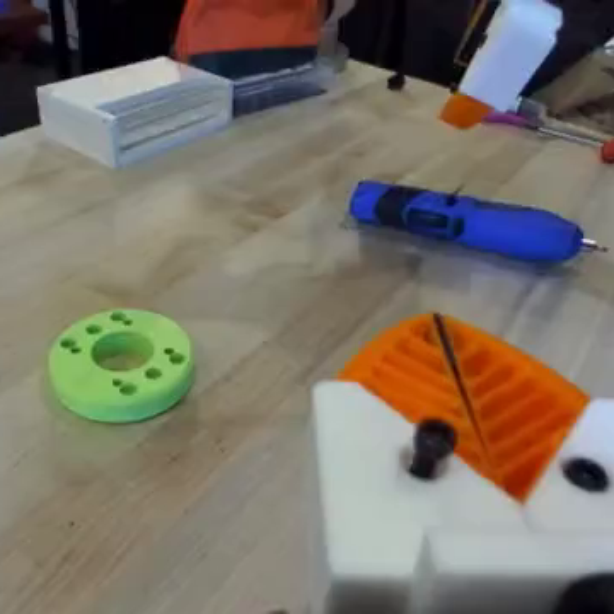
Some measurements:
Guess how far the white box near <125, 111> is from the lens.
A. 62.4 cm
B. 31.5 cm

A

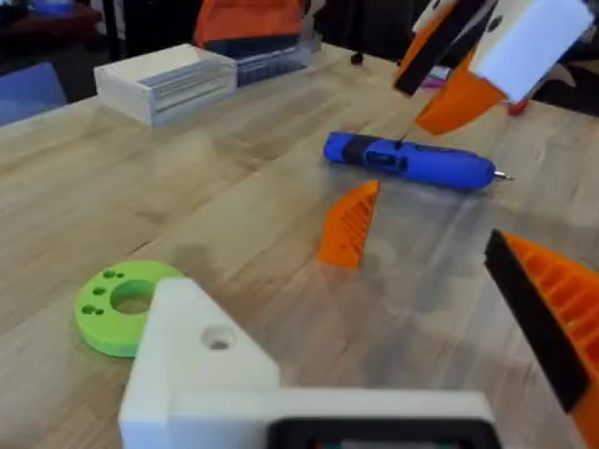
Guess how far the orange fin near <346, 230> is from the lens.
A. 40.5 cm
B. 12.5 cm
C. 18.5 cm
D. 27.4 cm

A

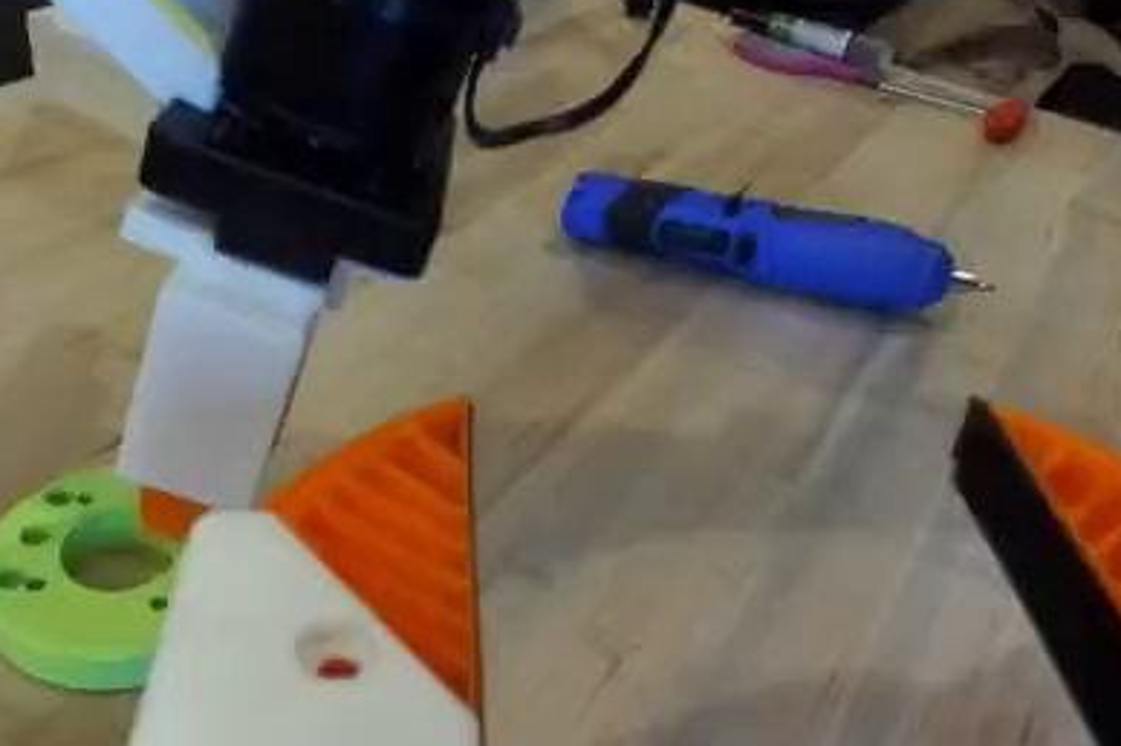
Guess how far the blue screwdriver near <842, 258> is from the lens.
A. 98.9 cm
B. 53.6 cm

B

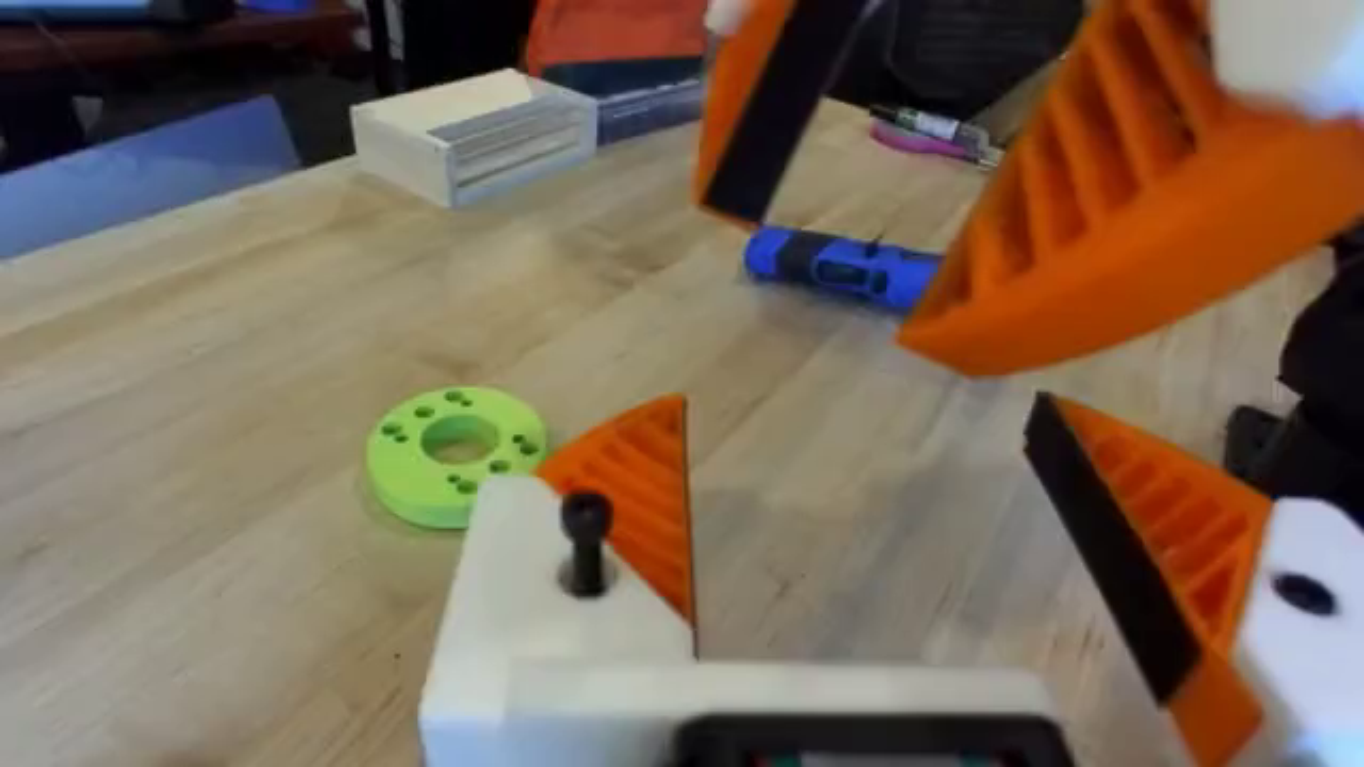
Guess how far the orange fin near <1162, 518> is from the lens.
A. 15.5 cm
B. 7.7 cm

A

